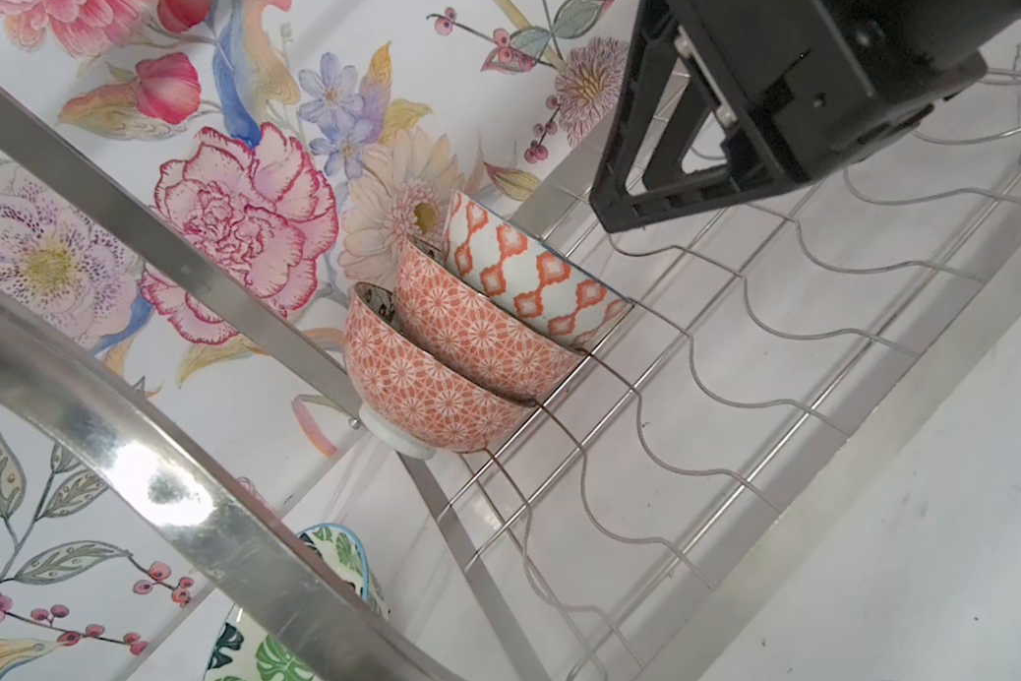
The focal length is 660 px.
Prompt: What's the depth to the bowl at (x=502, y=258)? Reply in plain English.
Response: The z-distance from the camera to the bowl at (x=502, y=258) is 0.319m.

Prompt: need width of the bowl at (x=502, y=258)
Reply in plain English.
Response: The bowl at (x=502, y=258) is approximately 0.035m in width.

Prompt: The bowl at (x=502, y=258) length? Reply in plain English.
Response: The estimate for the length of the bowl at (x=502, y=258) is 0.096m.

